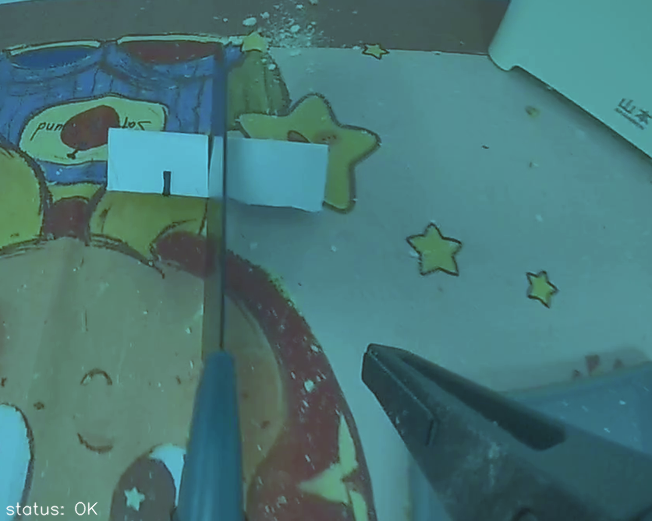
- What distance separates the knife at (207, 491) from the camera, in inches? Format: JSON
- {"estimate_in": 4.3}
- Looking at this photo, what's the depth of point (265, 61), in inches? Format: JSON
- {"estimate_in": 10.3}
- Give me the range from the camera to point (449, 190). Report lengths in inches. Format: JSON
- {"estimate_in": 9.5}
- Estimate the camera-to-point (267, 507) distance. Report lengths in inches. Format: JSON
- {"estimate_in": 6.3}
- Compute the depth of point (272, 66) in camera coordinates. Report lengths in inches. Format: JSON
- {"estimate_in": 10.2}
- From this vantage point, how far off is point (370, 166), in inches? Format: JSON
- {"estimate_in": 9.4}
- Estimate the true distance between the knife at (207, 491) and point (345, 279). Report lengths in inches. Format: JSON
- {"estimate_in": 4.7}
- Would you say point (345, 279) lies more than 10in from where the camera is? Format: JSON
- {"estimate": false}
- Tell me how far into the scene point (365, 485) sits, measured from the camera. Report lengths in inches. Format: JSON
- {"estimate_in": 6.7}
